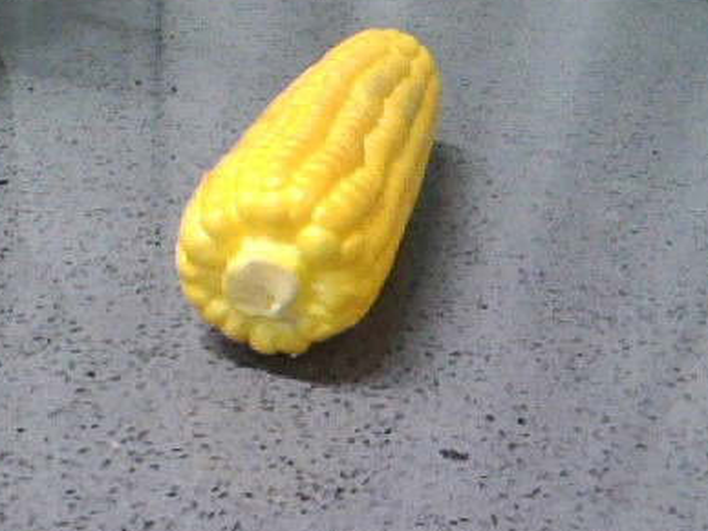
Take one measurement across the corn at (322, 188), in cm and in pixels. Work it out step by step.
Real size ≈ 4.6 cm
Endpoints: (240, 139), (403, 237)
Apparent size = √((403 − 240)² + (237 − 139)²) = 190 px
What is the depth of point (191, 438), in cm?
19.4
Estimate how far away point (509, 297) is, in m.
0.26
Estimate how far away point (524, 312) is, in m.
0.25
